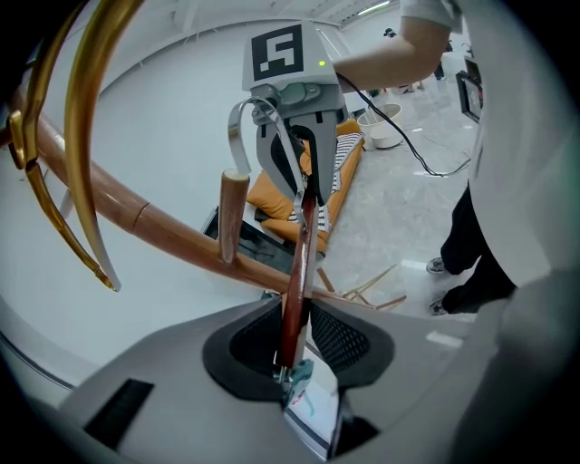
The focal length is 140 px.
| the stand peg at [234, 212] est. width | 1.6 centimeters |
| the stand peg at [234, 212] camera range | 8.4 centimeters |
